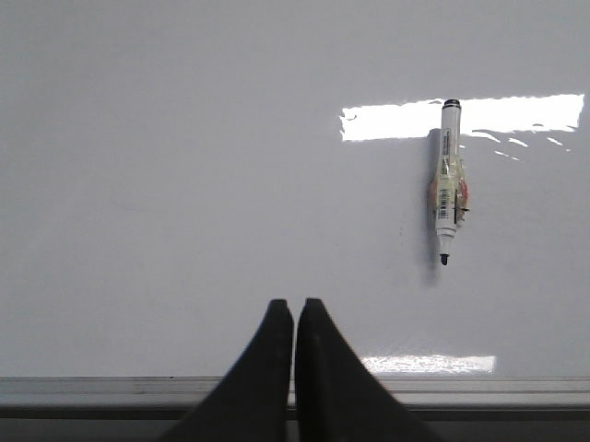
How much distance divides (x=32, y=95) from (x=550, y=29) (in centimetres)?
47.0

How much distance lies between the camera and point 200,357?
0.32m

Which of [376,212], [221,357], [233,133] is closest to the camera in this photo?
[221,357]

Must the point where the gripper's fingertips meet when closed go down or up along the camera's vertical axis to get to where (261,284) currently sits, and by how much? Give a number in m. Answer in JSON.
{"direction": "down", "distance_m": 0.028}

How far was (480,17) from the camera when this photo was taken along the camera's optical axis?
0.43 meters

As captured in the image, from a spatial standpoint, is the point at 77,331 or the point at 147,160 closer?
the point at 77,331

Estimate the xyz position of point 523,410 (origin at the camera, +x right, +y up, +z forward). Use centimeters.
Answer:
(15.3, -14.0, 30.9)

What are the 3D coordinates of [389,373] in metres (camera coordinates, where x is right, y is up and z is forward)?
(0.065, -0.119, 0.318)

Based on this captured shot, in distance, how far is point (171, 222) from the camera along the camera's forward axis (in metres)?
0.36

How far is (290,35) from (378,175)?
0.16m

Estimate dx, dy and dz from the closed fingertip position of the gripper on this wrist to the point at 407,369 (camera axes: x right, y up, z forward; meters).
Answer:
(0.079, -0.084, 0.203)

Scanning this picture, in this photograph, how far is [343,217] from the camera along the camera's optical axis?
14.20 inches

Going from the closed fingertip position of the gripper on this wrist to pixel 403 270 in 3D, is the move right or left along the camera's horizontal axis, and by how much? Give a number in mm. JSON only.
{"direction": "right", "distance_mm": 82}

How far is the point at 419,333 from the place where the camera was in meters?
0.33

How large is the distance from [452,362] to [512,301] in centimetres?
6.5

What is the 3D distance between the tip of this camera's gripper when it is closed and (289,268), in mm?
229

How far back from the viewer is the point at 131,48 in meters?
0.42

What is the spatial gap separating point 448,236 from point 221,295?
0.17 m

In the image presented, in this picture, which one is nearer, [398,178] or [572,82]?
[398,178]

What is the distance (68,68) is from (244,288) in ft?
0.85

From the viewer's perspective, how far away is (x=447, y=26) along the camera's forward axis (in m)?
0.43

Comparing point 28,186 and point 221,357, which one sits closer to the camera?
point 221,357

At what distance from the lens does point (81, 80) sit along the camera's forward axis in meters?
0.41

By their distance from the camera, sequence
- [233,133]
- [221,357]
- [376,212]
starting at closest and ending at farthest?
1. [221,357]
2. [376,212]
3. [233,133]

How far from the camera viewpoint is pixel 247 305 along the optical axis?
0.34 meters

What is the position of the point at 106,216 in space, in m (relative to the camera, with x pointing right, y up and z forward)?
(-0.149, -0.011, 0.360)

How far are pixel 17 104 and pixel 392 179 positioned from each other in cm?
32.7
